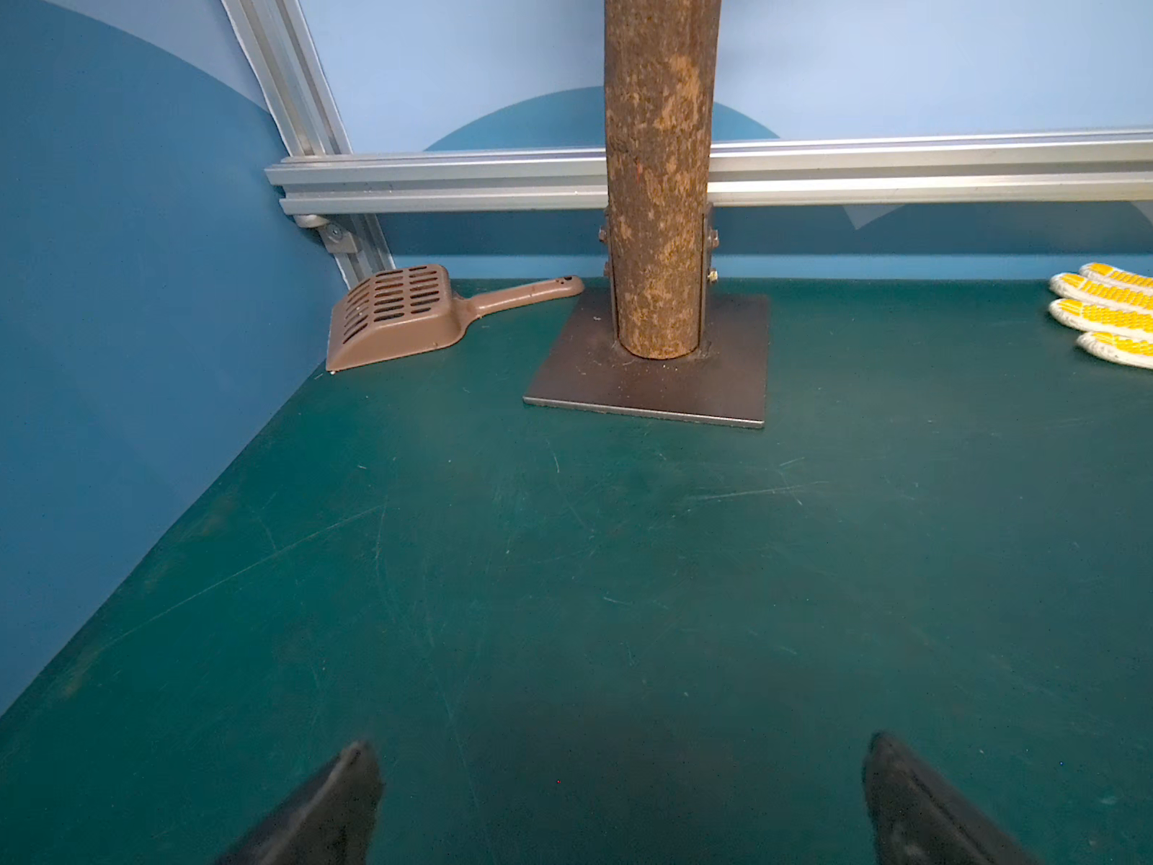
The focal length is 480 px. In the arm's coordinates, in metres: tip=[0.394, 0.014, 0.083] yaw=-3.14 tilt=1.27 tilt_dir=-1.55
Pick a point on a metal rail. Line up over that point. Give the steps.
Metal rail: at (1117, 172)
Going straight down, the gripper lands at: (639, 819)
Offset right in the image ≈ 0.311 m
Offset up in the image ≈ 0.297 m
Image right, in the arm's axes = (cos(yaw), sin(yaw)) = (cos(-3.14), sin(-3.14)) = (-1.000, -0.002)
Image up, in the arm's axes = (-sin(yaw), cos(yaw)) = (0.002, -1.000)
Move = offset right × image right + offset up × image up = 0.311 × (-1.000, -0.002) + 0.297 × (0.002, -1.000) = (-0.310, -0.298) m
Goal = tip + move = (0.394, 0.014) + (-0.310, -0.298) = (0.084, -0.284) m
Distance to move = √((-0.310)² + (-0.298)²) = 0.430 m
Lined up to begin with (within 0.02 m)? 0.430 ≥ 0.02, so no
